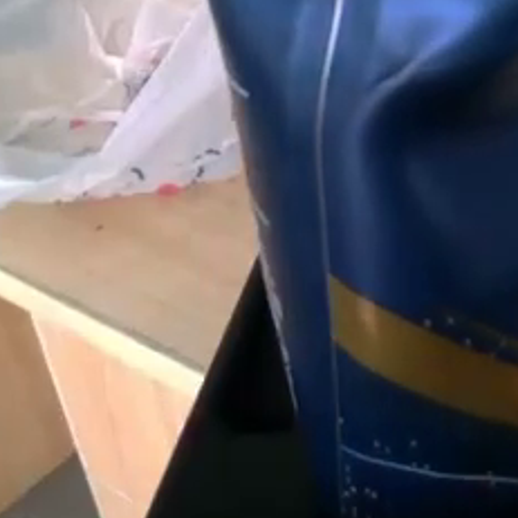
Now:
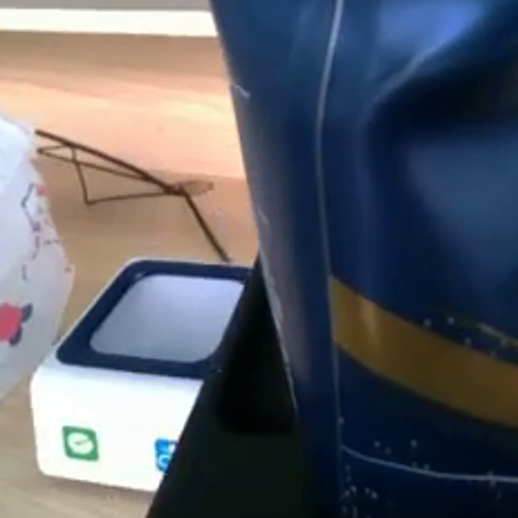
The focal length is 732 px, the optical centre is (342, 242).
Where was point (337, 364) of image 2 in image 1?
on the gripper
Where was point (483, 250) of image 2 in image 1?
on the gripper
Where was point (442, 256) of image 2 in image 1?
on the gripper
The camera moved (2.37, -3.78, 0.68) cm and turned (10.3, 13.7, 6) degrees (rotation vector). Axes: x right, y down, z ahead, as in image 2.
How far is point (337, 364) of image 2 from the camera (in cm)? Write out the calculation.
In image 1: it moves with the camera, so can't triangulate
Estimated depth ≈ 6.2 cm
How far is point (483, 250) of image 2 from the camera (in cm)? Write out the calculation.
In image 1: it moves with the camera, so can't triangulate
Estimated depth ≈ 5.6 cm
